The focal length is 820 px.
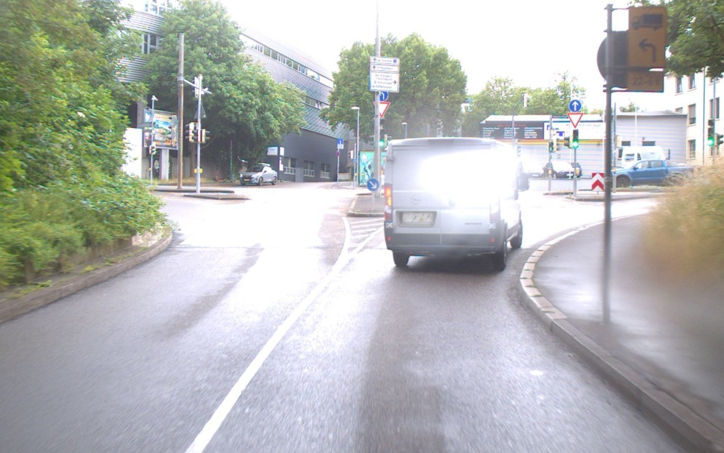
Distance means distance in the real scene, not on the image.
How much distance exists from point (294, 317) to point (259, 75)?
61.6 metres

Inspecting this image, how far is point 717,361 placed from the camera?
6.93m

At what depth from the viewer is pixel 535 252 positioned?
618 inches

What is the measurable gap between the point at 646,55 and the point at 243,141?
71309 millimetres

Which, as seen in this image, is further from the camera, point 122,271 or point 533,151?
point 533,151

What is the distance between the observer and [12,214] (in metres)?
12.4

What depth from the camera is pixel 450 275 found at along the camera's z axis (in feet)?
44.7

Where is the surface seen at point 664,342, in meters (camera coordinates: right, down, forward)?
(2.93, 1.07, 7.95)

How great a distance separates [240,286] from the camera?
1230 centimetres

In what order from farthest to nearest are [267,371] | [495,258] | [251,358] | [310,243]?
[310,243]
[495,258]
[251,358]
[267,371]

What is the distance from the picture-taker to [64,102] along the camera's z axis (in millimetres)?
16531

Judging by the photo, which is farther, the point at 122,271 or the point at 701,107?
the point at 701,107

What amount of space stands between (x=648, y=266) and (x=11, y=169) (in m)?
10.00

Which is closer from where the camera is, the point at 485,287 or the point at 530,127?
the point at 485,287

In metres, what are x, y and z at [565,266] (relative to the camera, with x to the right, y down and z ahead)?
(3.36, 0.63, 13.54)

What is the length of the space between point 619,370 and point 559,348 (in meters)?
1.51

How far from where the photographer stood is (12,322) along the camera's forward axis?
9302 millimetres

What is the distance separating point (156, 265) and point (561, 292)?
7.41m

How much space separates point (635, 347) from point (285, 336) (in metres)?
3.50

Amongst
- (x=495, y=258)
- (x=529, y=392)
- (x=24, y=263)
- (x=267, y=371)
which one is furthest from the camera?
(x=495, y=258)

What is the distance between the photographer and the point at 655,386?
6.01 meters

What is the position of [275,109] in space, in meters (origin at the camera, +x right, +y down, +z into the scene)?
(-7.56, -9.80, 72.31)

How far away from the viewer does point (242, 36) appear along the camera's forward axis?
236 feet
